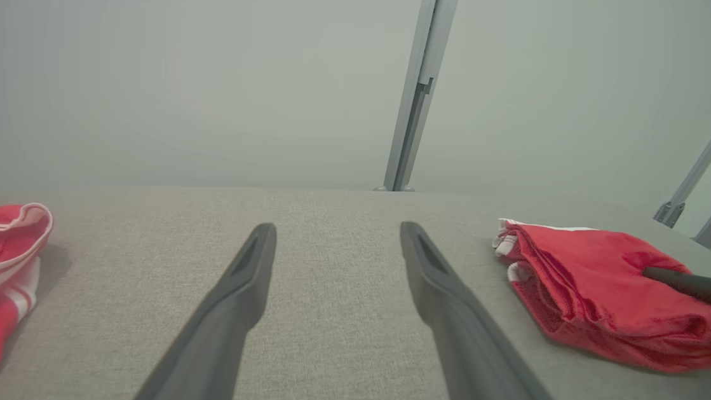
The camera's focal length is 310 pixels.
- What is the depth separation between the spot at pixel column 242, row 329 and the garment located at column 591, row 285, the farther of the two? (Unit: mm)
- 170mm
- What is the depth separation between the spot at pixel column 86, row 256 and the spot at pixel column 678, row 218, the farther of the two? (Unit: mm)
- 831mm
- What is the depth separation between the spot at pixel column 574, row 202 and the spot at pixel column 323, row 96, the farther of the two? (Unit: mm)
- 98mm
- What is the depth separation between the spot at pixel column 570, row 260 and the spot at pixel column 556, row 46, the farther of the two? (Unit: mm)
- 431mm
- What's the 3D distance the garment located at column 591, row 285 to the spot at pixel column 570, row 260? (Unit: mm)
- 27mm
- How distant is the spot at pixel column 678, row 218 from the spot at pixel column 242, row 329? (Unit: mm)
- 1544mm
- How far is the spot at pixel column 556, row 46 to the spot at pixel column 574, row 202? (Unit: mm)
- 380mm
